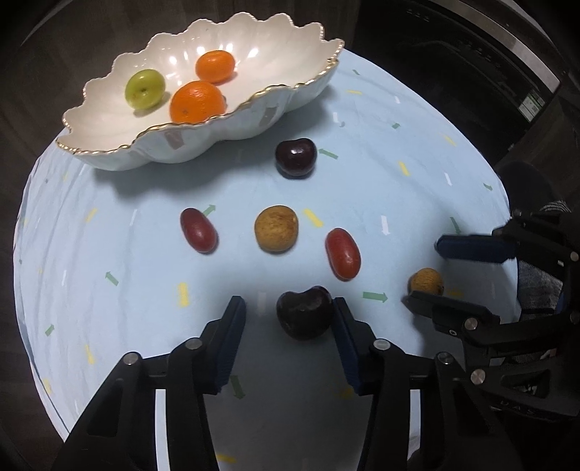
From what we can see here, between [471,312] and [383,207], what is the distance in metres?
0.096

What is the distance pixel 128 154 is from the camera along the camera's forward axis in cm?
10.3

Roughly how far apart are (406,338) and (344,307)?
0.056m

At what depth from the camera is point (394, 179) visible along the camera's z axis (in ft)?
0.517

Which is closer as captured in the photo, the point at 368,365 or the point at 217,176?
the point at 368,365

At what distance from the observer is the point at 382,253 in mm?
137

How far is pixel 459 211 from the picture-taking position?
150 millimetres

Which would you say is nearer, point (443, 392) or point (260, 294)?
point (443, 392)

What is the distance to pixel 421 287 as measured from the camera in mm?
117

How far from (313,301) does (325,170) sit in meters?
0.101

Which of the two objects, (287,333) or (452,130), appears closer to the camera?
(287,333)

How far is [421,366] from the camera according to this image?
6.6 cm

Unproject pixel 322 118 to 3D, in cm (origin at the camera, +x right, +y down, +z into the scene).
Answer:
(3.2, -11.8, 17.9)

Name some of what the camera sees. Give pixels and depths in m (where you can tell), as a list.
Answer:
- dark appliance (489, 73)
- brown longan (276, 228): 0.120 m
- dark cherry (295, 158): 0.142 m
- green fruit (144, 89): 0.150 m
- white scalloped bowl (254, 120): 0.117 m

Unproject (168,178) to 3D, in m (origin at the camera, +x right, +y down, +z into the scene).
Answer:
(-0.096, -0.055, 0.155)

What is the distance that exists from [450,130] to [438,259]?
17.3cm

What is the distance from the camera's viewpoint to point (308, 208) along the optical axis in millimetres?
148

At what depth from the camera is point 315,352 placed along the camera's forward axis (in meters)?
0.116
